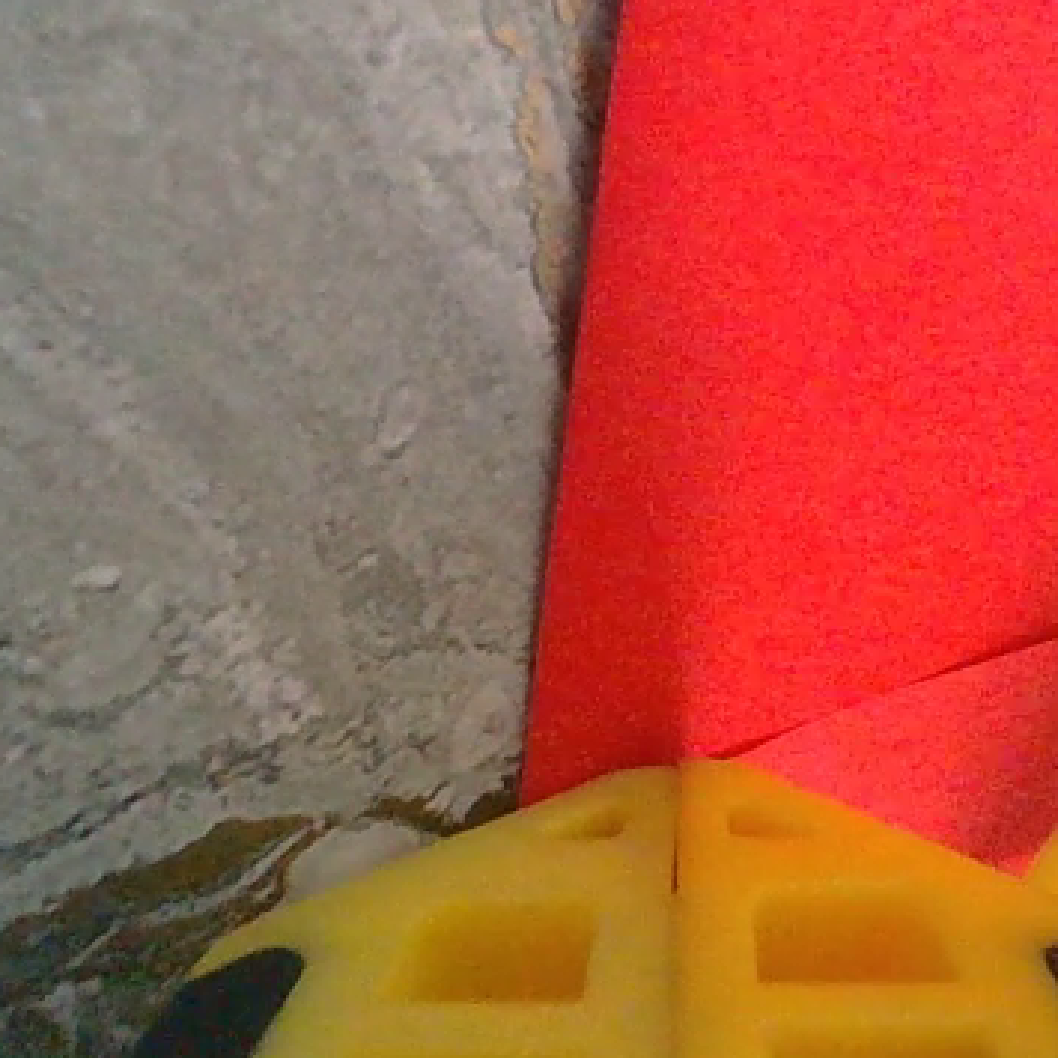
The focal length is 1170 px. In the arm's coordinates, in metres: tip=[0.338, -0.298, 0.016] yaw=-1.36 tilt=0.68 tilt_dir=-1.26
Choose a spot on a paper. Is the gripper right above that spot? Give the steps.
Paper: pixel (964, 210)
Where the gripper would land: (659, 823)
Error right in the image ~ 0.029 m
Error up in the image ~ 0.046 m
Image right, in the arm's axes = (cos(yaw), sin(yaw)) = (cos(-1.36), sin(-1.36)) = (0.209, -0.978)
Image up, in the arm's axes = (-sin(yaw), cos(yaw)) = (0.978, 0.209)
Move = error right * image right + error up * image up = 0.029 * (0.209, -0.978) + 0.046 * (0.978, 0.209) = (0.051, -0.019) m
Goal = tip + move = (0.338, -0.298) + (0.051, -0.019) = (0.389, -0.317) m
Distance to move = sqrt(0.051**2 + (-0.019)**2) = 0.054 m
Lined up (within 0.02 m)? 0.054 >= 0.02, so no
